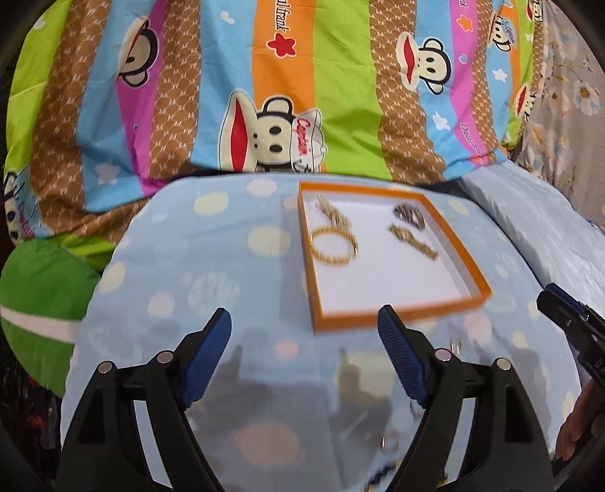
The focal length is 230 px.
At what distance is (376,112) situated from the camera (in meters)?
0.426

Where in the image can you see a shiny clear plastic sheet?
(535, 217)

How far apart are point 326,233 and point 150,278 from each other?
0.699 feet

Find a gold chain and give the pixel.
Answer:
[335,212]

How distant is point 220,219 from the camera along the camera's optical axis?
0.288m

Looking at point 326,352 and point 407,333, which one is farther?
point 326,352

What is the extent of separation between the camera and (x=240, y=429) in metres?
0.127

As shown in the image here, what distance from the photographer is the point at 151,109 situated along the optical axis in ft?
1.198

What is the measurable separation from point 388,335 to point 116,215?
515 millimetres

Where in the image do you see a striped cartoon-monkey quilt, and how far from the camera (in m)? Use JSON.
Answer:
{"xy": [302, 87], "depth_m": 0.395}

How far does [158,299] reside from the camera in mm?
196

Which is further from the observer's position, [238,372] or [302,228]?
[302,228]

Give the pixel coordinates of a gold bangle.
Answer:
(333, 245)

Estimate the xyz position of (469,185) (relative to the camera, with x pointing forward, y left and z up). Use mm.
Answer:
(429, -389, 141)

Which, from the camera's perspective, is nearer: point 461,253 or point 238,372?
point 238,372

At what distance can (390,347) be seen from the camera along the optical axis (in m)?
0.094

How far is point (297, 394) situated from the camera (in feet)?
0.500

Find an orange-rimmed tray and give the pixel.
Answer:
(404, 313)

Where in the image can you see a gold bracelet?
(414, 242)

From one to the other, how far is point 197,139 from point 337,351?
434 millimetres

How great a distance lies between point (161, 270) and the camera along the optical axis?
8.71 inches

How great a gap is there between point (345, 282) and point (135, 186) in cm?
47.0

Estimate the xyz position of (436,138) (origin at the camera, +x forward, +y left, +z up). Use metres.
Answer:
(0.469, -0.335, 0.267)
